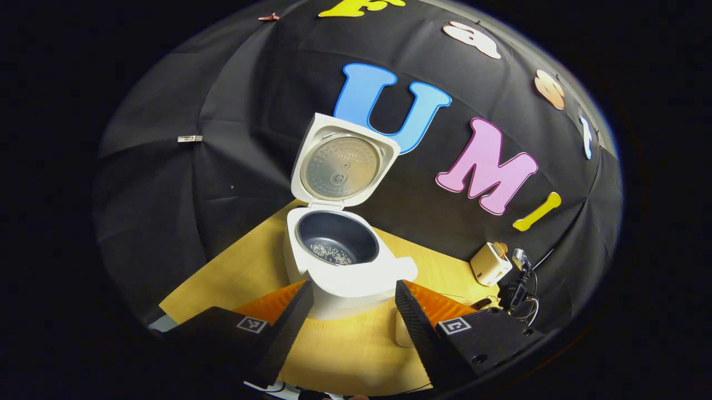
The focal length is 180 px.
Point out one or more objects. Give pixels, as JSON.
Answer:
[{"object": "open rice cooker", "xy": [345, 261]}]

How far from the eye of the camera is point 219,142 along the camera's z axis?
0.503m

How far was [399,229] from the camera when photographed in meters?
0.736

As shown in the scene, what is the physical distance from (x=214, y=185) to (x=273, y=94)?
47.7cm

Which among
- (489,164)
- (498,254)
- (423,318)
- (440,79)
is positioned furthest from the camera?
(498,254)

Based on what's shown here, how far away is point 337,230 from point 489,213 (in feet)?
1.977

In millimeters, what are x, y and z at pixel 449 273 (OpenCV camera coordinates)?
(416, 343, 663)

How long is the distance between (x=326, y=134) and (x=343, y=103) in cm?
22.6

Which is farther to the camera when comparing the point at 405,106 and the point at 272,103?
the point at 272,103

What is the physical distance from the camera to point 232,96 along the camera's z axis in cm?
42.8

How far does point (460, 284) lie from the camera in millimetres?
604

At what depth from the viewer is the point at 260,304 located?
0.305 feet

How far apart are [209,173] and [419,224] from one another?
89.7cm

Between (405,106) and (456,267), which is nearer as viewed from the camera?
(405,106)

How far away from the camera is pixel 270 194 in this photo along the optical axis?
0.762 m

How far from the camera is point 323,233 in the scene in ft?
1.689

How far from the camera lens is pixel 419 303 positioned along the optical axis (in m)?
0.102

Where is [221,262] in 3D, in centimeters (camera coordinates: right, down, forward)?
(-34.3, 16.6, 33.6)
